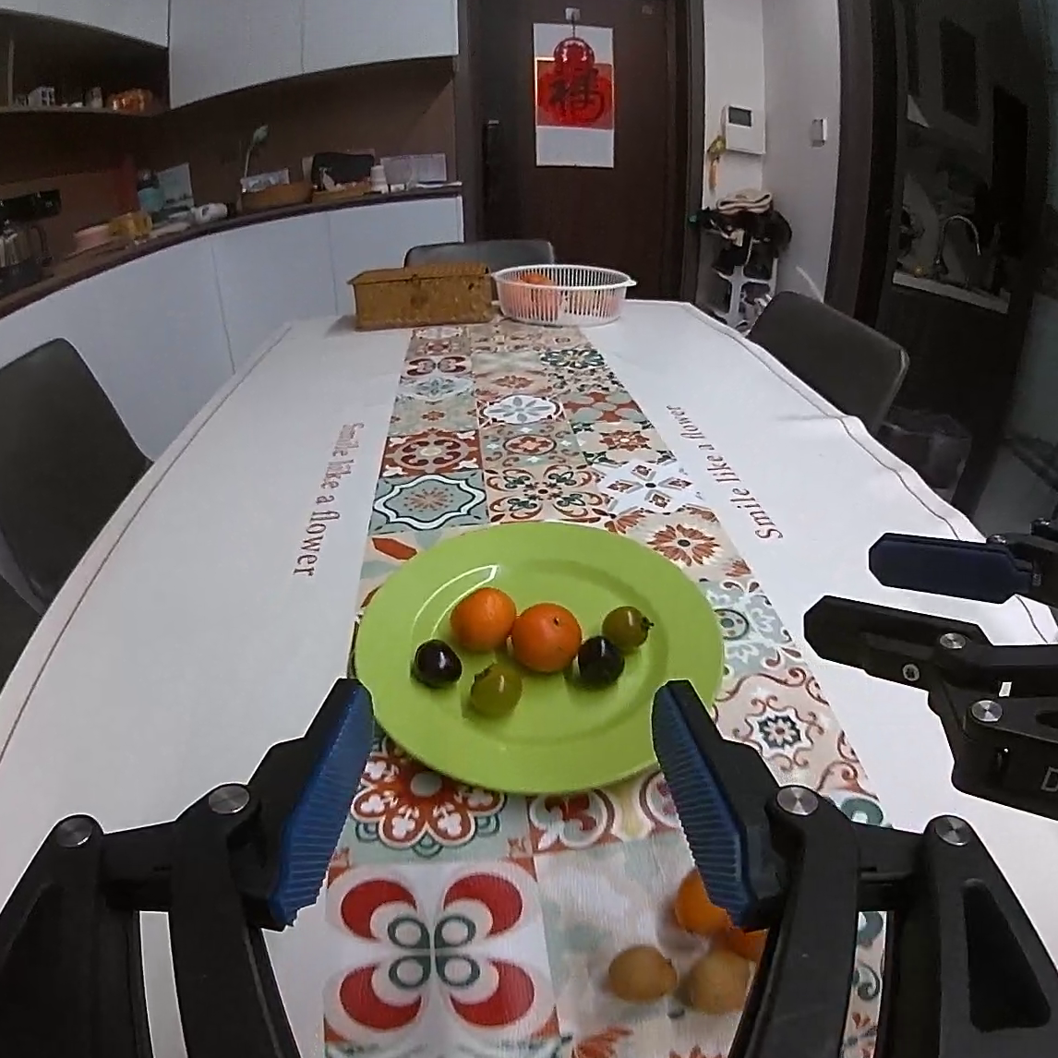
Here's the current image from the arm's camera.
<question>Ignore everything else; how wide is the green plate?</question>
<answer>About 21.5 centimeters.</answer>
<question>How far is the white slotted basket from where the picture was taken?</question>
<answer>About 95.2 centimeters.</answer>
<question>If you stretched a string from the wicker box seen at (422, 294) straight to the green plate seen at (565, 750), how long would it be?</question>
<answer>About 88.9 centimeters.</answer>
